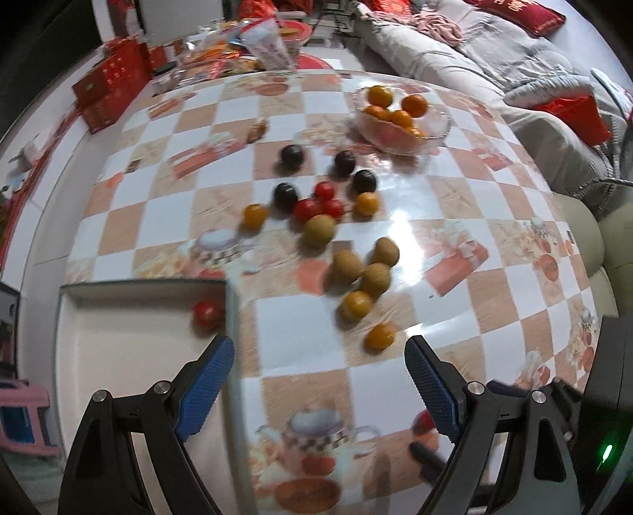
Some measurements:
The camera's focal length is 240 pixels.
In this picture, how far from the camera is the spot at (274,465)?
=> 6 in
Let me check the distance from the spot at (467,234) to the spot at (296,100).
=> 12 in
depth from camera for the spot at (329,187)
=> 9 in
How far is the spot at (296,100) from where the picture was taken?
=> 12 in
